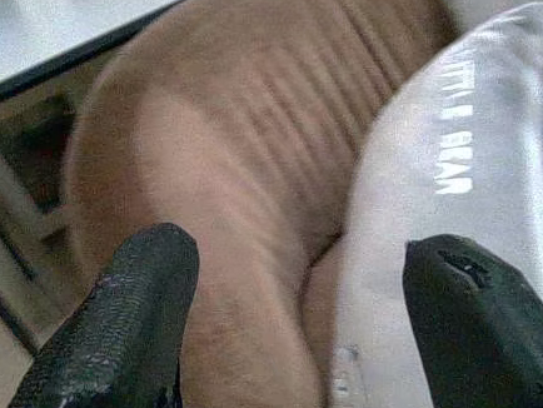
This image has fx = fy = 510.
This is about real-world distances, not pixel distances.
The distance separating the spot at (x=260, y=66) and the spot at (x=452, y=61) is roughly 24.2 centimeters.
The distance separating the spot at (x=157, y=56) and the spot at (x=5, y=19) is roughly 48.2 centimeters.
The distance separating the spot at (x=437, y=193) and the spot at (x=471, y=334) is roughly 38.5 centimeters.
